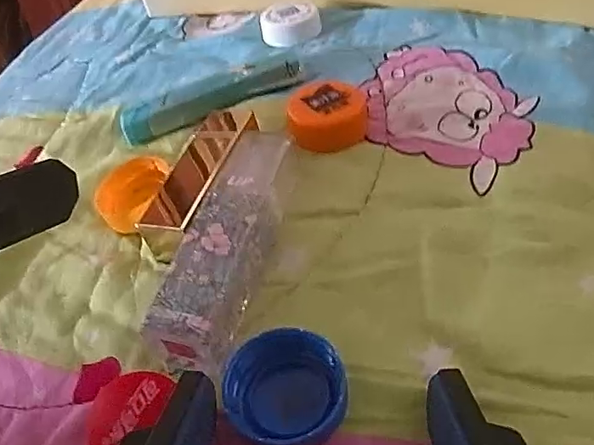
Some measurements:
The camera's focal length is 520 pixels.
> Does the width of the orange lid exceed 5.8 centimetres? Answer in JSON.
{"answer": false}
> Depth comparison between the red cap located at column 127, row 409 and the orange lid: which is farther? Answer in JSON.
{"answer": "orange lid"}
> Distance of the upturned blue cap located at column 284, row 389 relative to the red cap located at column 127, row 409? (in cm) Answer in JSON.
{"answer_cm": 4.1}
> Which is the more faraway one, the gold box or the upturned blue cap located at column 284, row 389? Answer in JSON.
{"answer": "gold box"}
